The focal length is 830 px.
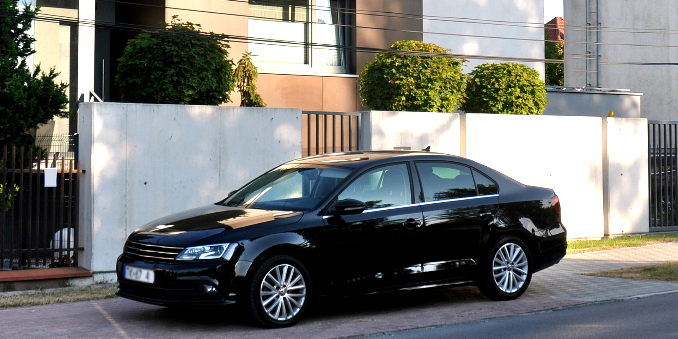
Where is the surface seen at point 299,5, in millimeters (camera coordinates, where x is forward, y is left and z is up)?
(18969, 914, 3757)

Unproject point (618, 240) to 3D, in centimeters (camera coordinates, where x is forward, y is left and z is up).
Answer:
(1558, -526, -133)

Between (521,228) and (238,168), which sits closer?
(521,228)

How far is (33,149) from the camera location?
36.8ft

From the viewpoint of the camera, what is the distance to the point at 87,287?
1083cm

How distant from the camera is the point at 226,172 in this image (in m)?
12.2

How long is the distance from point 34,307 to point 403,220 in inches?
171

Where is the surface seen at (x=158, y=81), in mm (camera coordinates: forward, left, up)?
(12553, 2744, 1331)

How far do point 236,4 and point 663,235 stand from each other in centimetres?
1008

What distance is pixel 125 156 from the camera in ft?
37.3

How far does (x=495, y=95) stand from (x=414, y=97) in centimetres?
183

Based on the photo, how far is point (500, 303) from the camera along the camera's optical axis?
30.9ft

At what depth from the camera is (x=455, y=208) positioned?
30.0 ft

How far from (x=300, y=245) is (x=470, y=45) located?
13.7 m

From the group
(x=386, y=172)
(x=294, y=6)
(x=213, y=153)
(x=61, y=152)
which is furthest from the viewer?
(x=294, y=6)

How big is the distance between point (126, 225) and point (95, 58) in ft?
25.7

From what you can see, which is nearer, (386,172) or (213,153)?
(386,172)

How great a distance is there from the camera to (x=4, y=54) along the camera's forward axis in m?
13.9

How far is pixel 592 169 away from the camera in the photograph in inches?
622

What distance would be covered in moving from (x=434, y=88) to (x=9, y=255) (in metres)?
8.28

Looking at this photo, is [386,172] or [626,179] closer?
[386,172]

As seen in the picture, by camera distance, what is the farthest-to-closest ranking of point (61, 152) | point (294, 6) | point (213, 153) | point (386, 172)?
point (294, 6) > point (61, 152) > point (213, 153) > point (386, 172)

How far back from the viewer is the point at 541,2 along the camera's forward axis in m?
21.9
